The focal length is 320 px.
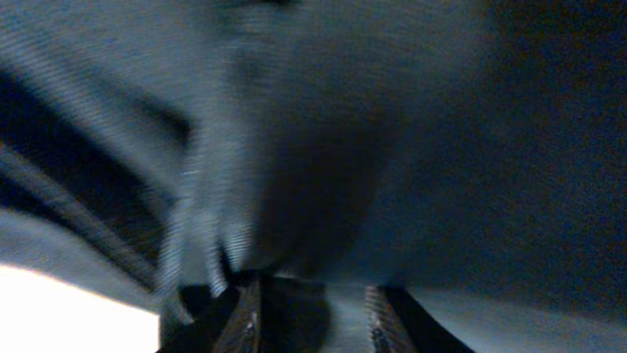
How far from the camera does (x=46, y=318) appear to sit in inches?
6.00

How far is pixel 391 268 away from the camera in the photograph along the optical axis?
3.95 inches

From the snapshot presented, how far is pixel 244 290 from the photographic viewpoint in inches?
3.10

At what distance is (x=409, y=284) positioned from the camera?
4.04 inches

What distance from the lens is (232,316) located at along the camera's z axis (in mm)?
67

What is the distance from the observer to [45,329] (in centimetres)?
15.8

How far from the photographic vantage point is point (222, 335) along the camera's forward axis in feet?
0.197
